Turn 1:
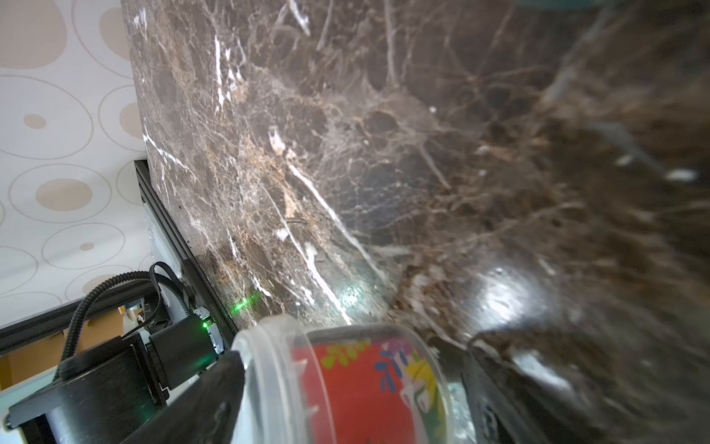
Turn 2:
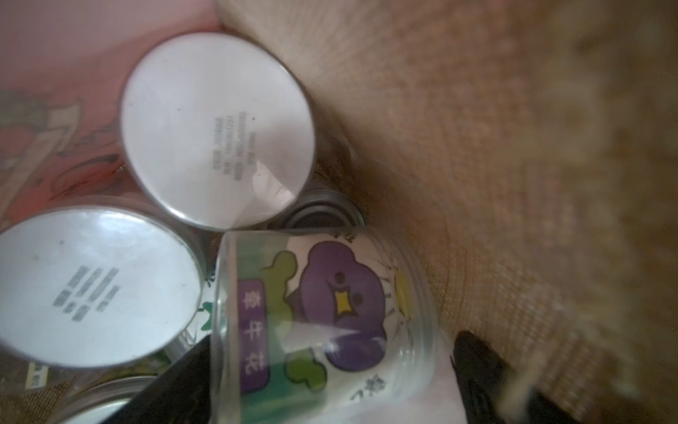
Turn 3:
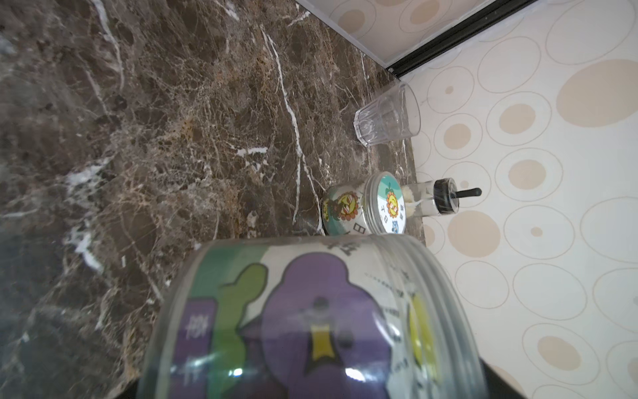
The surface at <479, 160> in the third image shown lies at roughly 519 millimetres from the camera.
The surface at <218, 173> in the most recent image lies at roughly 219 millimetres from the camera.
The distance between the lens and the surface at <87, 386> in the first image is 214 millimetres.
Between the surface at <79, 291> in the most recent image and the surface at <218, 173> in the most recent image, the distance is 124 millimetres.
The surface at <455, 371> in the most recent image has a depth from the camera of 63 millimetres.
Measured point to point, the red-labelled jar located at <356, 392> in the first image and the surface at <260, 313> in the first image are 176 millimetres apart.
